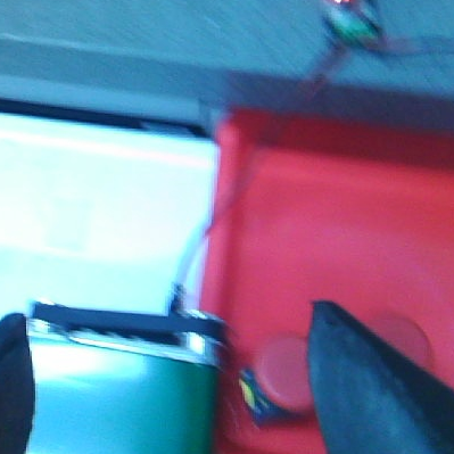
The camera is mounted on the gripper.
<question>How far does the arm still need to advance before the fingertips are even with the red tray at [374, 221] in meters? Digits only.</question>
<answer>0.283</answer>
<question>Relative to where the hand is now, is the red tray at [374, 221] left or right?</question>
<answer>right</answer>
